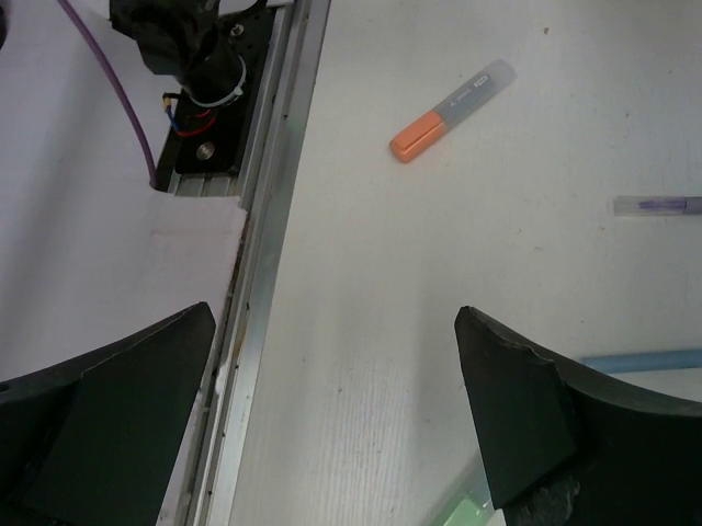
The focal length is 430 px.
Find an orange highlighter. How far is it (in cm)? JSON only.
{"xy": [498, 76], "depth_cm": 35.5}
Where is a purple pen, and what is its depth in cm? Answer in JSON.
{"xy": [627, 205], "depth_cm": 29.4}
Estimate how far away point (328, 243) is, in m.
0.36
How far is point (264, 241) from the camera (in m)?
0.39
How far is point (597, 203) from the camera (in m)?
0.30
